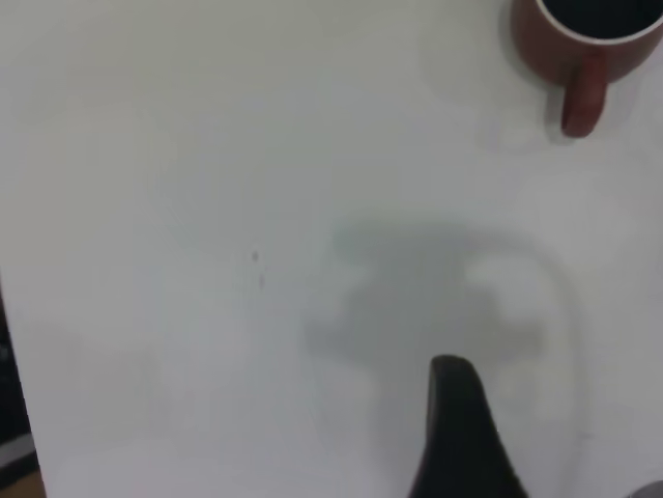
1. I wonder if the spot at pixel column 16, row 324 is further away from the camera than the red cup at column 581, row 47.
Yes
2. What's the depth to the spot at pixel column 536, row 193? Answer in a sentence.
It's 445 millimetres away.
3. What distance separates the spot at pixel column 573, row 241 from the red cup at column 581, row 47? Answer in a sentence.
I get 135 millimetres.
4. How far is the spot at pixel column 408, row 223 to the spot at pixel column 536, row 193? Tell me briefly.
91 millimetres
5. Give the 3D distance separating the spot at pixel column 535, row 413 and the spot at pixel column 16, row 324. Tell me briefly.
Best guess: 414 millimetres.
